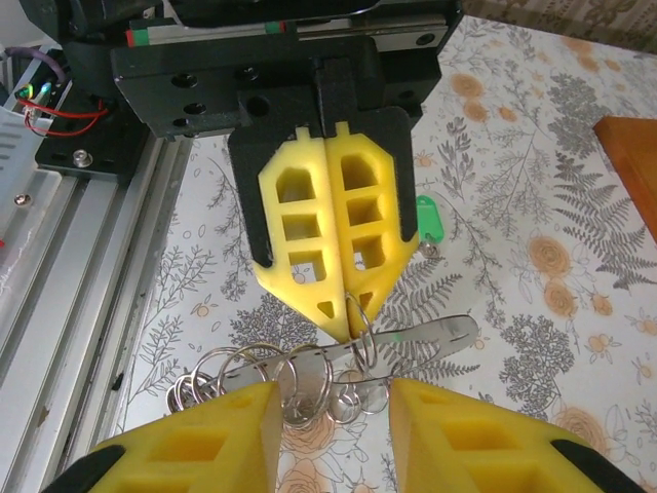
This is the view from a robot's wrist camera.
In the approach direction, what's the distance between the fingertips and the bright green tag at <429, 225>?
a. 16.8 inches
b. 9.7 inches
b.
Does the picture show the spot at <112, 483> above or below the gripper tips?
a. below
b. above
a.
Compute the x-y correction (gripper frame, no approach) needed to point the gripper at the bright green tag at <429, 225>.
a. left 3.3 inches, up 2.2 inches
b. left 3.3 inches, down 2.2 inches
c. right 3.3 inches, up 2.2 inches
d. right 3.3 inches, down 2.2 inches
d.
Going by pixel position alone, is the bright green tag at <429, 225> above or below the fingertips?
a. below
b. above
b.
